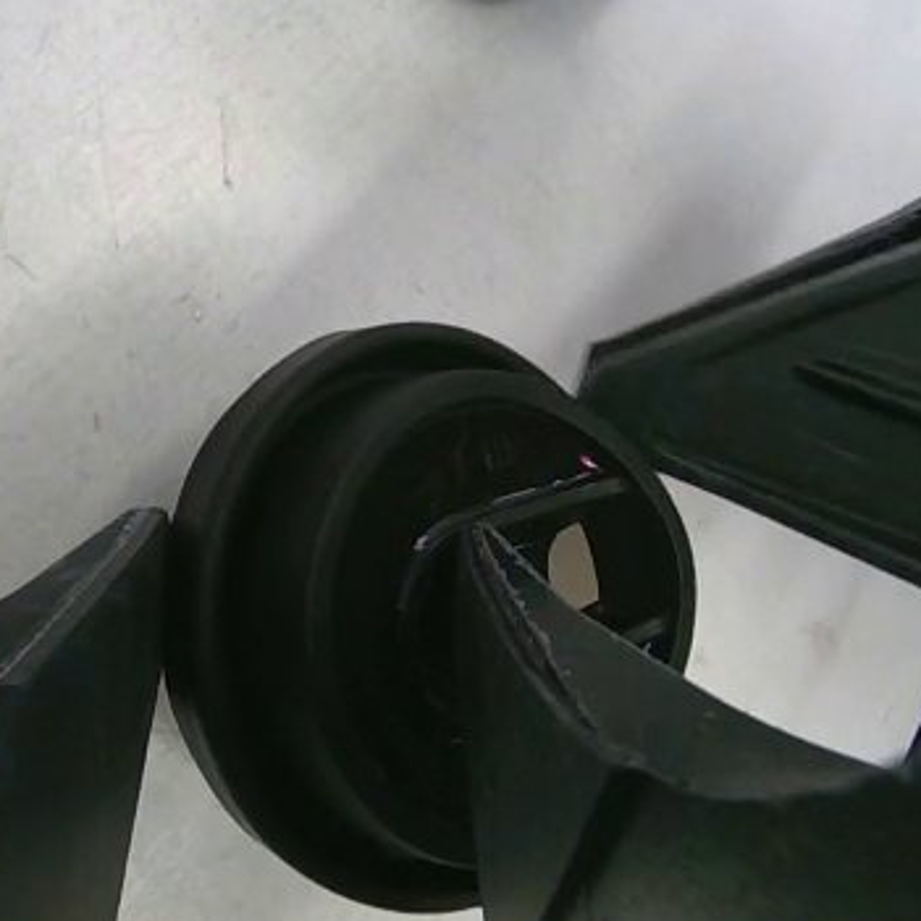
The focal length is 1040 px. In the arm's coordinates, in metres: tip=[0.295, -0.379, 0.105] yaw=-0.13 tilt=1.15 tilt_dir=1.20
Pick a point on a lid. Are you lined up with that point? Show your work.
Lid: pixel (295, 728)
Spot straight below the gripper: (306, 542)
Gap right in the image ≈ -0.006 m
Gap up in the image ≈ -0.025 m
Image right, in the arm's axes = (cos(yaw), sin(yaw)) = (cos(-0.13), sin(-0.13)) = (0.992, -0.130)
Image up, in the arm's axes = (-sin(yaw), cos(yaw)) = (0.130, 0.992)
Move = gap right * image right + gap up * image up = -0.006 * (0.992, -0.130) + (-0.025) * (0.130, 0.992) = (-0.009, -0.024) m
Goal = tip + move = (0.295, -0.379) + (-0.009, -0.024) = (0.286, -0.403) m
Distance to move = sqrt((-0.009)^2 + (-0.024)^2) = 0.026 m
Lined up (within 0.02 m)? 0.026 >= 0.02, so no
